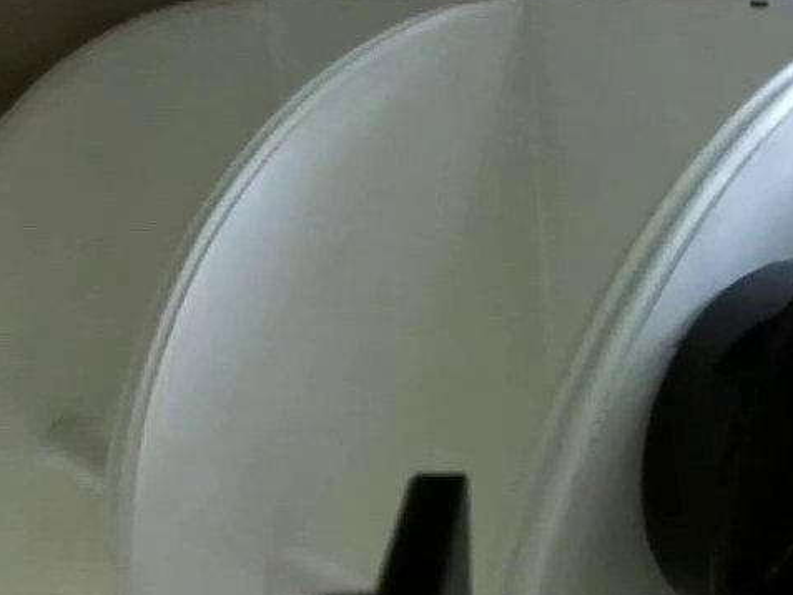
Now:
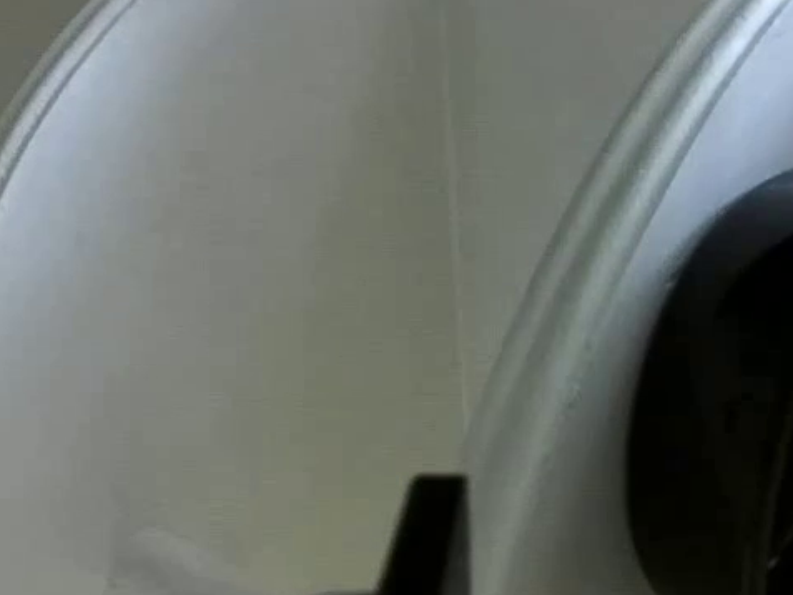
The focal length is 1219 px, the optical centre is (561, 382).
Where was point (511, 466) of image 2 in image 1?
[551, 486]
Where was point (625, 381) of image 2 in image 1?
[639, 423]
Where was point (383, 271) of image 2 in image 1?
[486, 339]
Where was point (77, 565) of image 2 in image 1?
[239, 575]
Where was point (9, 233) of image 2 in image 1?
[194, 313]
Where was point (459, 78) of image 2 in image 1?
[549, 179]
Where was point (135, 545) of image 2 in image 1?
[284, 561]
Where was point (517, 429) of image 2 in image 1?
[557, 457]
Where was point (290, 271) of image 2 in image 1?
[408, 340]
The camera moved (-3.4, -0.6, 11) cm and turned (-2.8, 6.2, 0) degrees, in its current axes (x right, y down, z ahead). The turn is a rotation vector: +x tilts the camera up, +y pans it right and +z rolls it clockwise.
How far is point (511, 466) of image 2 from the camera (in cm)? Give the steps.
In image 1: (551, 486)
Lens distortion: small
With the camera's turn undone = (551, 486) rotated by (2.8, -6.2, 0) degrees = (419, 427)
Parallax in x = 419 − 511 = -92 px
Pixels from centre = 419 − 561 = -142 px
Depth = (focal length × move right − pixels from centre × move ahead) / parallax = (1219 × (-3.4) − (-142) × 11) / (-92) = (-4144.6 − (-1562)) / (-92) = -2582.6 / (-92) = 28.1 cm
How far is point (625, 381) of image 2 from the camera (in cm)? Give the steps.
In image 1: (639, 423)
Lens distortion: small
With the camera's turn undone = (639, 423) rotated by (2.8, -6.2, 0) degrees = (507, 363)
Parallax in x = 507 − 625 = -118 px
Pixels from centre = 507 − 561 = -54 px
Depth = (focal length × move right − pixels from centre × move ahead) / parallax = (1219 × (-3.4) − (-54) × 11) / (-118) = (-4144.6 − (-594)) / (-118) = -3550.6 / (-118) = 30.1 cm
